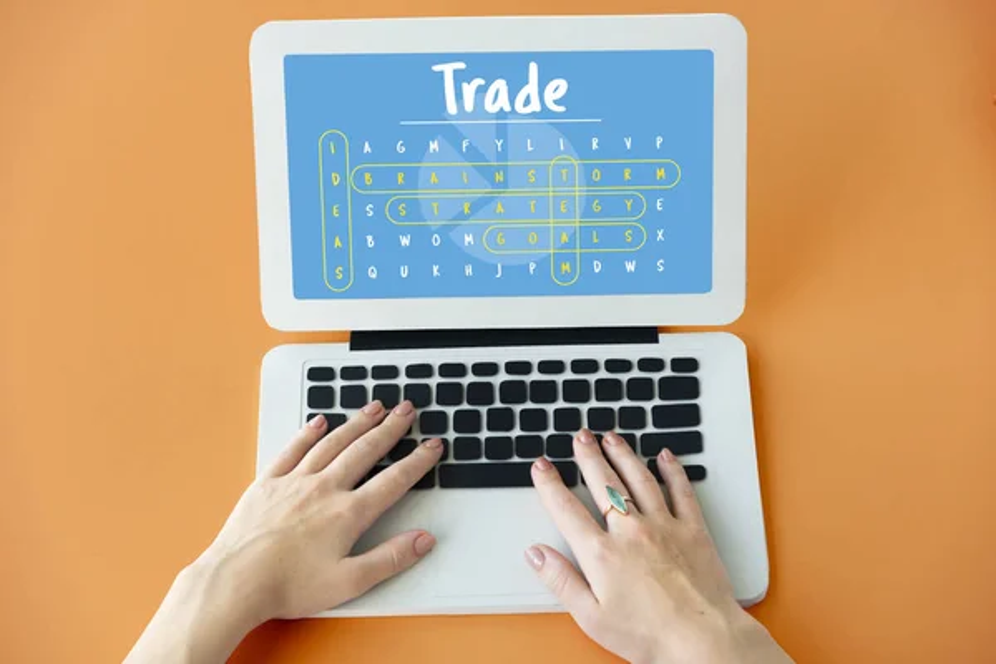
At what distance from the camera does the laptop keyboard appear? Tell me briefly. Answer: Maybe 720 mm.
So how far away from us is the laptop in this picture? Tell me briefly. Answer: That's 732 mm.
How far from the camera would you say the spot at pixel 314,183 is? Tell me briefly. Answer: Approximately 722 mm.
